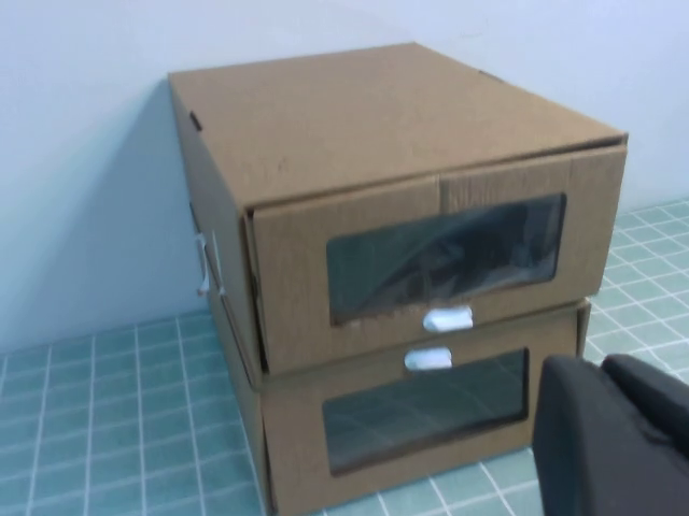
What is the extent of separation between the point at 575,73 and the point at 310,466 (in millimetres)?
592

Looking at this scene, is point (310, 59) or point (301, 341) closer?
point (301, 341)

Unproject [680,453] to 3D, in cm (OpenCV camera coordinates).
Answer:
(4.4, 2.4, 8.5)

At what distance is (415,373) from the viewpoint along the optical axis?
506mm

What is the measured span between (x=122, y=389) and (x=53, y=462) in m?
0.102

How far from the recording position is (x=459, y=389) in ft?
1.751

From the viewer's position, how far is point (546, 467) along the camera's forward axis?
4.20 inches

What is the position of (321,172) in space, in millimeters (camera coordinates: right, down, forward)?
(-11, -62, 426)

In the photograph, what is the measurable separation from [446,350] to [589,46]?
0.500m

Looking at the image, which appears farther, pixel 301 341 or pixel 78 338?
pixel 78 338

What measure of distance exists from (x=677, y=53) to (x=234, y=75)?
0.589m

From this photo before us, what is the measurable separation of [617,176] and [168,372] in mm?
470

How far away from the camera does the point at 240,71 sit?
654 millimetres

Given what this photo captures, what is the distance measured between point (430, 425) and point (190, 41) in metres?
0.431

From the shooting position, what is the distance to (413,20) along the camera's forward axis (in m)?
0.713

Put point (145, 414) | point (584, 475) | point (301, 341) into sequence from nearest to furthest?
point (584, 475)
point (301, 341)
point (145, 414)

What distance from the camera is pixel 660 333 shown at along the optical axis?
0.713 m

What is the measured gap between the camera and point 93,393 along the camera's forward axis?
0.663 meters

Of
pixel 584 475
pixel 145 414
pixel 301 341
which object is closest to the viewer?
pixel 584 475

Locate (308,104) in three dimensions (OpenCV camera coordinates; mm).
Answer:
(-25, -137, 553)

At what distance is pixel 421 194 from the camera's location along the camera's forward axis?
0.425 meters

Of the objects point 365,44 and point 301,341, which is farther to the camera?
point 365,44

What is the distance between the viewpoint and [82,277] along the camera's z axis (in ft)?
2.381
